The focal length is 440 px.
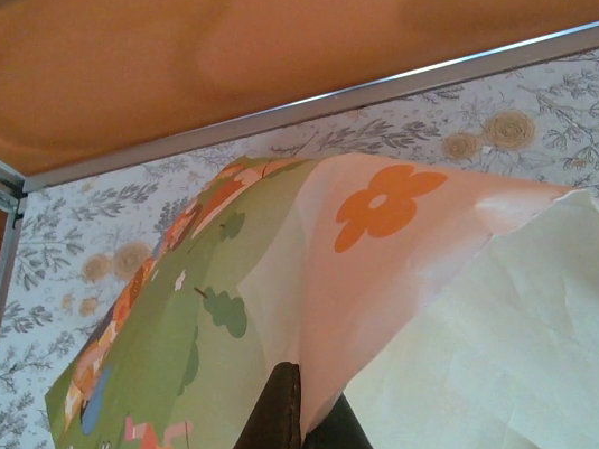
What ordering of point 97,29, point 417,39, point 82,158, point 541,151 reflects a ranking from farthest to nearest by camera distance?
1. point 82,158
2. point 417,39
3. point 97,29
4. point 541,151

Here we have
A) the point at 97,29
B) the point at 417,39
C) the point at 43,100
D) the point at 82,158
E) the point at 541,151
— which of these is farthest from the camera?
the point at 82,158

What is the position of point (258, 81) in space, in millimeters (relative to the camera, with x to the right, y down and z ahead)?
(-41, -142, 436)

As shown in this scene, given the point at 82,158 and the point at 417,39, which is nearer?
the point at 417,39

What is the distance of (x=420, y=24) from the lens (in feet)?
1.291

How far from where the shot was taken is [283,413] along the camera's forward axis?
0.068 metres

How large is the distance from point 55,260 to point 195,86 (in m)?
0.229

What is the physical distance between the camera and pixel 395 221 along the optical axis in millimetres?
94

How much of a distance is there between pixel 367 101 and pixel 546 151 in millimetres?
163

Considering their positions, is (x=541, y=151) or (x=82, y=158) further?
(x=82, y=158)

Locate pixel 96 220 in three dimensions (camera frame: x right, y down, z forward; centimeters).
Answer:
(-21.1, -0.5, 45.0)

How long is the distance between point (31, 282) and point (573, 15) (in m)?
0.577

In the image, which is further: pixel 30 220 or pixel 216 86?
pixel 30 220

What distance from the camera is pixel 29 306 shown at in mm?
428

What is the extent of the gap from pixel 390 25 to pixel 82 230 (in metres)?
0.363

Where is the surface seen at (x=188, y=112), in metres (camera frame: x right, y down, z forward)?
(-0.119, -0.120, 0.468)

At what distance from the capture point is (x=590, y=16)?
39.4 cm

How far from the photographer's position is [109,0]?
13.79 inches

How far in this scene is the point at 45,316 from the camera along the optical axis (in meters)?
0.418

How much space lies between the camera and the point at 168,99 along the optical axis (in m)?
0.448

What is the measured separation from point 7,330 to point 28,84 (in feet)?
0.794

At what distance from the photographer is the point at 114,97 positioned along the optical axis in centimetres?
44.1

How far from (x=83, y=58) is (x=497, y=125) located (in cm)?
37.1
